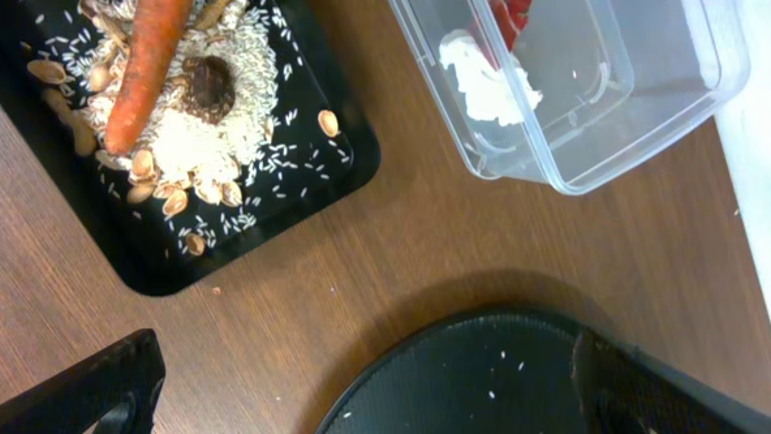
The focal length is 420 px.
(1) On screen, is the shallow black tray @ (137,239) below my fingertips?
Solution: no
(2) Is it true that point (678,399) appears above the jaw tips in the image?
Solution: no
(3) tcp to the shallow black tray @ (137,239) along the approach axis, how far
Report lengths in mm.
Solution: 179
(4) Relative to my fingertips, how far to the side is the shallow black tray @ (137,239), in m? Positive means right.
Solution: -0.162
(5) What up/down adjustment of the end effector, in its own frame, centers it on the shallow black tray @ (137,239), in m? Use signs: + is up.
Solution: -0.080
